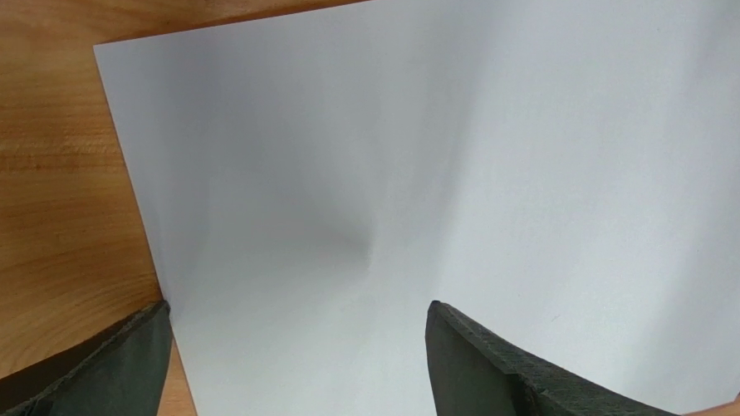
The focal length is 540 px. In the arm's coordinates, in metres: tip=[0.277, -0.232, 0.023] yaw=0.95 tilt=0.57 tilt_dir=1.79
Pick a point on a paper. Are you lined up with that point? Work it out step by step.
Paper: at (388, 159)
Spot straight below the gripper: (273, 288)
Error right in the picture ≈ 0.036 m
Error up in the picture ≈ 0.037 m
Picture right, in the arm's axes = (cos(yaw), sin(yaw)) = (cos(0.95), sin(0.95)) = (0.582, 0.813)
Picture up, in the arm's axes = (-sin(yaw), cos(yaw)) = (-0.813, 0.582)
Move = error right * picture right + error up * picture up = 0.036 * (0.582, 0.813) + 0.037 * (-0.813, 0.582) = (-0.009, 0.051) m
Target = tip + move = (0.277, -0.232) + (-0.009, 0.051) = (0.268, -0.181) m
Length of the move = sqrt((-0.009)^2 + 0.051^2) = 0.052 m
Lined up (within 0.02 m)? 0.052 >= 0.02, so no
